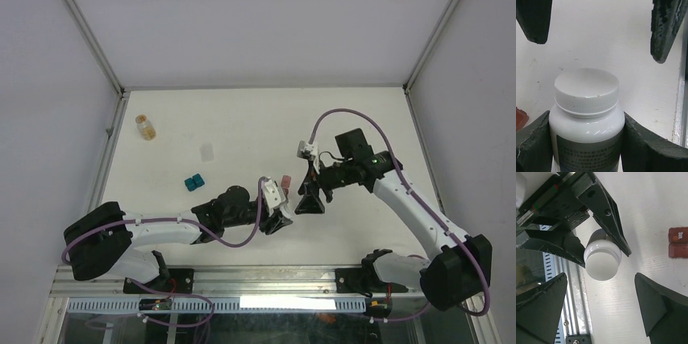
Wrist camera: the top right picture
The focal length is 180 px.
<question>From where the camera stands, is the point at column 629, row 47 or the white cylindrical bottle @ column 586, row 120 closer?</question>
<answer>white cylindrical bottle @ column 586, row 120</answer>
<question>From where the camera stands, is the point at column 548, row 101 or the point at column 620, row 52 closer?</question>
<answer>point at column 548, row 101</answer>
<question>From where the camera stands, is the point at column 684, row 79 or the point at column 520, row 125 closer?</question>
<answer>point at column 520, row 125</answer>
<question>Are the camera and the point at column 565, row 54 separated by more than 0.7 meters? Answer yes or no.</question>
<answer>No.</answer>
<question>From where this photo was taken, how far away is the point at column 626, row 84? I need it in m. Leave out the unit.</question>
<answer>0.284</answer>
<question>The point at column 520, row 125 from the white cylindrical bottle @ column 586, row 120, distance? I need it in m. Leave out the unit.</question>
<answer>0.172</answer>
